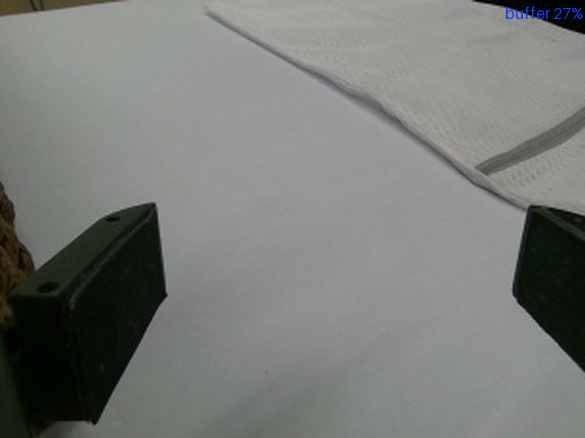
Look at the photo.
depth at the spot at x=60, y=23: 35.1cm
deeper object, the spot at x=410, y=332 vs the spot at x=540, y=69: the spot at x=540, y=69
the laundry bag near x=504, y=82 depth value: 32.6cm
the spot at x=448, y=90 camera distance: 30.8cm
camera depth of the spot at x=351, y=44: 36.0cm
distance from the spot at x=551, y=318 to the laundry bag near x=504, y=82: 29.6cm
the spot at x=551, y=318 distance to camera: 8.6cm
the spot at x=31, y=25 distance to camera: 34.4cm
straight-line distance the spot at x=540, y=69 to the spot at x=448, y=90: 10.7cm
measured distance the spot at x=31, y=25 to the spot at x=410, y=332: 38.2cm
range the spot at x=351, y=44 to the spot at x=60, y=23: 25.0cm
